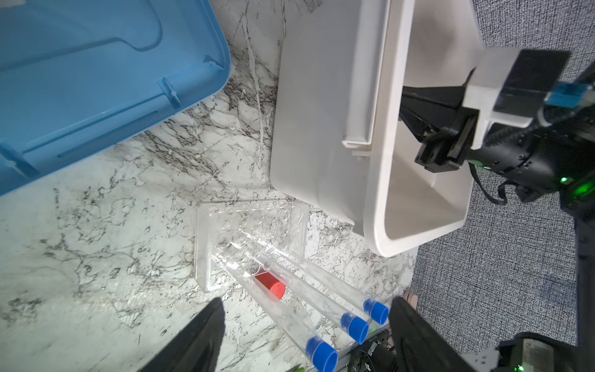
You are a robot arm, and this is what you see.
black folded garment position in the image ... Not in view.
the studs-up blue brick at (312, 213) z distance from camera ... Not in the image.
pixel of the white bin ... (321, 129)
